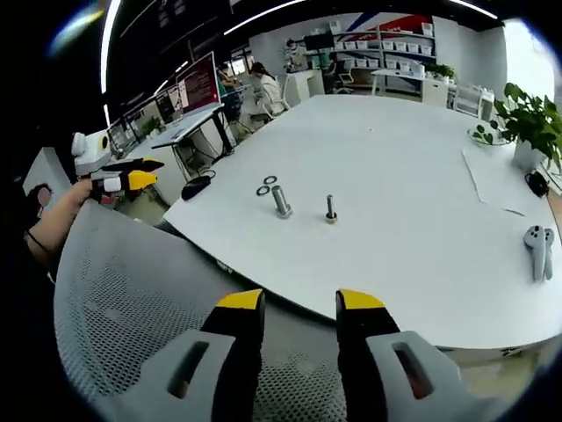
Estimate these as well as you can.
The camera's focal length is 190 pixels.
> Looking at this photo, what's the depth of the black mouse near <198, 185>?
51.3 cm
> Give me the range from the camera to the washers near <263, 191>.
44.1 cm
> Is the thick stud near <281, 201> farther from the camera than the spot at <218, 212>, or is it the other way around?
The spot at <218, 212>
> Tell me the distance between the camera and the thin stud near <331, 208>.
31.9 cm
> How much depth separates the table near <413, 158> from the spot at <284, 153>?
14.5 cm
